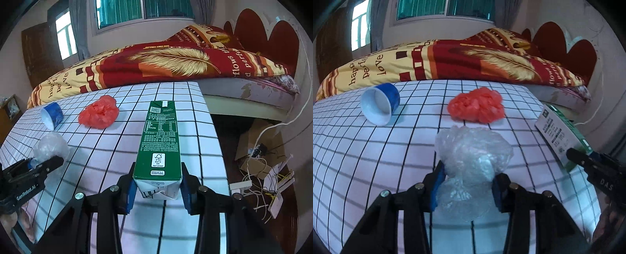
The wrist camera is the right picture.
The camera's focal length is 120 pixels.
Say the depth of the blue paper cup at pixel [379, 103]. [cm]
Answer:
19.7 centimetres.
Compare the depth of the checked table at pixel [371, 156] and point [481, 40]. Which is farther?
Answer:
Point [481, 40].
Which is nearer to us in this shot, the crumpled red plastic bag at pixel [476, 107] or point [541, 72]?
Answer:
The crumpled red plastic bag at pixel [476, 107].
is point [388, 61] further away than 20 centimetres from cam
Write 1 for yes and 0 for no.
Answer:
1
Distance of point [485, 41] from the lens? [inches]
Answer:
41.6 inches.
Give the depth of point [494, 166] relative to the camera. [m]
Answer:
0.090 metres.
